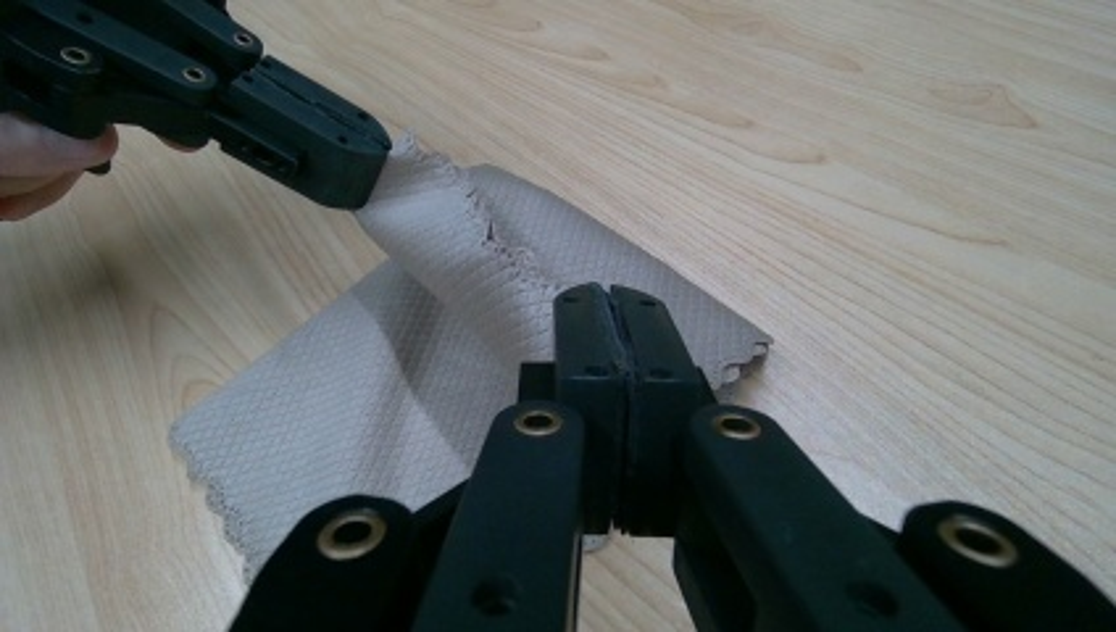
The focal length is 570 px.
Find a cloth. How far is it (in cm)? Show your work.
Pixel: (354, 414)
Edges: (179, 419), (620, 239)
Span in pixels = √((620 − 179)² + (419 − 239)²) = 476 px
Physical span ≈ 15.6 cm
Depth = focal length × physical span ÷ span in pixels = 570 × 15.6 ÷ 476 = 18.7 cm
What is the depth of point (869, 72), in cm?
24.2
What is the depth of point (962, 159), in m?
0.206
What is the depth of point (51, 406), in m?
0.200
